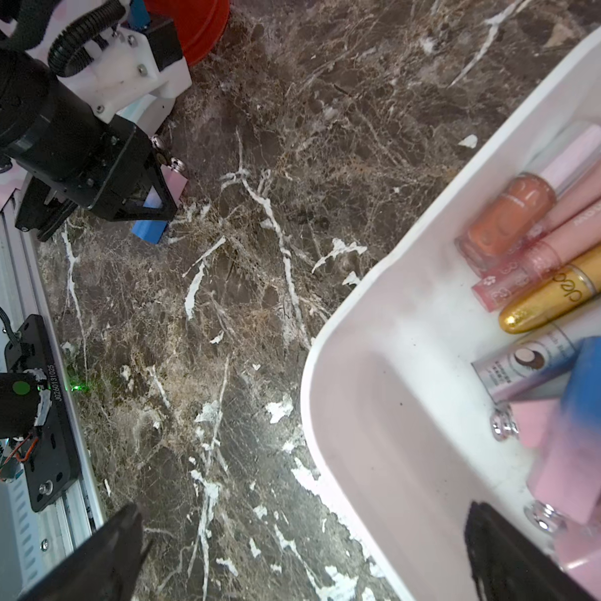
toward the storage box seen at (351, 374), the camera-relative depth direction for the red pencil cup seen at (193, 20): closer
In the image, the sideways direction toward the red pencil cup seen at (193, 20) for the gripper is left.
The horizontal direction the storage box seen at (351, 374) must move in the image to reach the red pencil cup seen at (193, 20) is left.
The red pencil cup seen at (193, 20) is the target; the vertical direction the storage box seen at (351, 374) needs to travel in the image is up.
